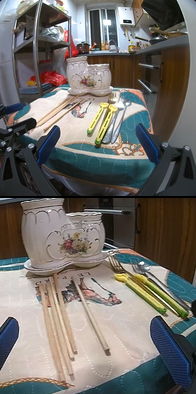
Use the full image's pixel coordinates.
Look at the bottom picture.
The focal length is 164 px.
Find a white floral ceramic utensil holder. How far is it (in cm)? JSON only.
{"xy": [62, 235], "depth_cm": 29.6}
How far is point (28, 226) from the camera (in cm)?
27.6
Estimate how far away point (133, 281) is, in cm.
28.4
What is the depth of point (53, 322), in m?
0.20
